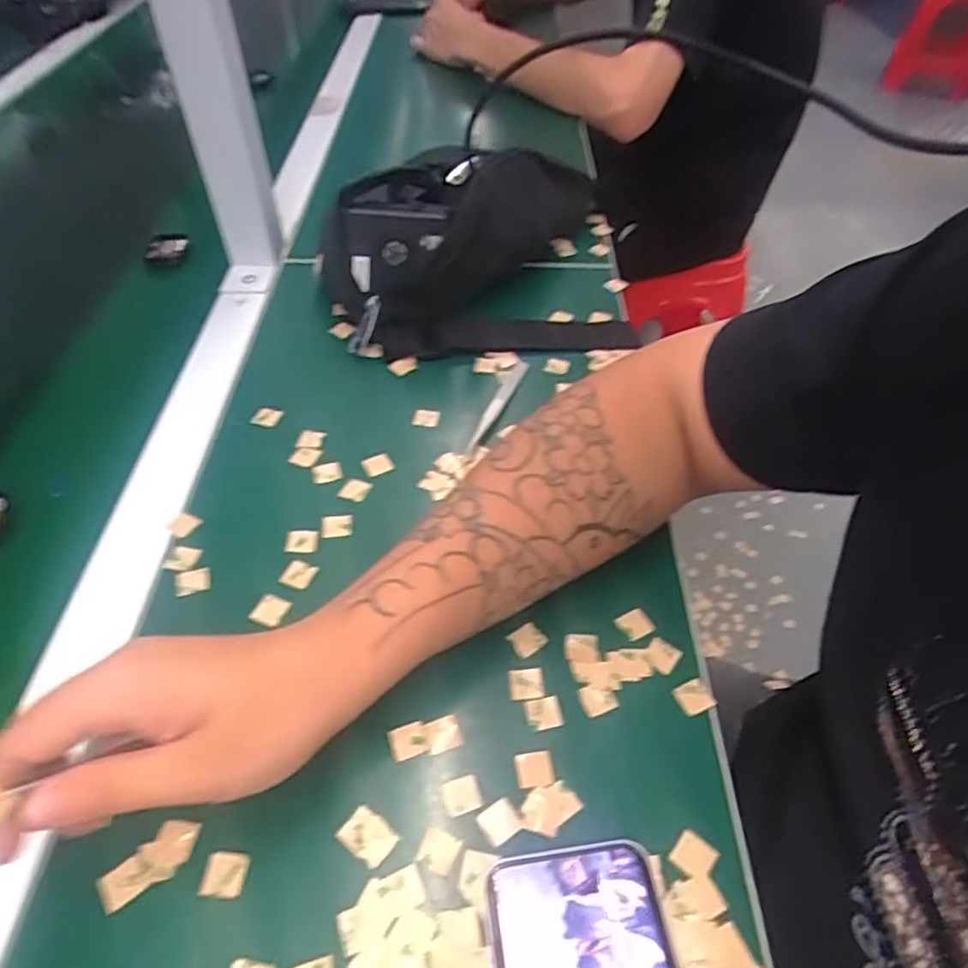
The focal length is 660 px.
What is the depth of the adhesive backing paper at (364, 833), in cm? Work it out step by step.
Opposite edges: (348, 819), (390, 854)
Physical size across the line of sight ≈ 2.4 cm
Size in pixels = √((390 - 348)² + (854 - 819)²) = 55 px
Distance from the camera = focal length × physical size / size in pixels = 660 × 2.4 / 55 = 28.8 cm
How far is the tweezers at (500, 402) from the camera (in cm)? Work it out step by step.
Opposite edges: (522, 360), (470, 454)
Physical size across the line of sight ≈ 7.5 cm
Size in pixels = √((522 - 470)² + (454 - 360)²) = 107 px
Distance from the camera = focal length × physical size / size in pixels = 660 × 7.5 / 107 = 46.3 cm
